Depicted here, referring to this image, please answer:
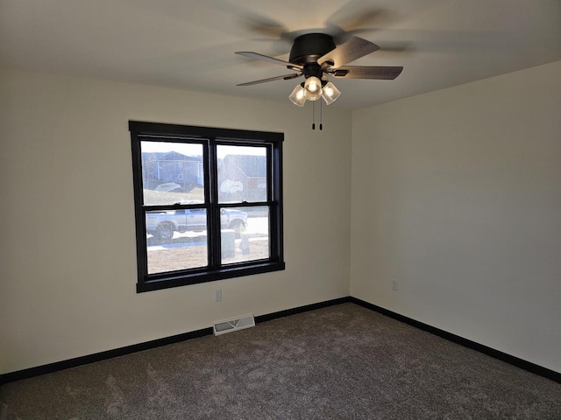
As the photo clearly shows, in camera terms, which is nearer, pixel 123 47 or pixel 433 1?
pixel 433 1

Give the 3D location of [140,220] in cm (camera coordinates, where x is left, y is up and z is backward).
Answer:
(129, -10, -311)

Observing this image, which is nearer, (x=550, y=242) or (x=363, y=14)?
(x=363, y=14)

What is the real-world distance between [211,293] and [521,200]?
2927 mm

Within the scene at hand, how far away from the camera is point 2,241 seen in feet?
8.46

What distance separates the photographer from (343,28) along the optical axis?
1951 mm

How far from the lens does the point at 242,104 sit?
355 cm

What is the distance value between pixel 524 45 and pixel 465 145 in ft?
3.41

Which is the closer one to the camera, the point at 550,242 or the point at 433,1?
the point at 433,1

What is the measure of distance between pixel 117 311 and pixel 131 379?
0.62m

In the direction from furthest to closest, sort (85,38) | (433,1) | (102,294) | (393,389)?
(102,294) > (393,389) > (85,38) > (433,1)

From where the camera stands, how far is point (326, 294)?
428 centimetres

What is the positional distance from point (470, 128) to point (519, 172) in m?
0.58

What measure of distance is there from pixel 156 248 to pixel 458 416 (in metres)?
2.80

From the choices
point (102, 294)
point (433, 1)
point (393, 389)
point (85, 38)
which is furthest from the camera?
point (102, 294)

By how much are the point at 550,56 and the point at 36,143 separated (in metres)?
3.89

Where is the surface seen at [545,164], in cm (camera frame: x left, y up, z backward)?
(-204, 35, -261)

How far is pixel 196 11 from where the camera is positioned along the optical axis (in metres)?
1.75

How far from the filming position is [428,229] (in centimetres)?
348

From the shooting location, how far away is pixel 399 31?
1990 mm

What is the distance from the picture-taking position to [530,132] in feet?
8.77

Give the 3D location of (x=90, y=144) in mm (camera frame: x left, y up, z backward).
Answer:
(1605, 552, -2863)

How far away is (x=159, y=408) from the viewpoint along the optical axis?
2.34 metres
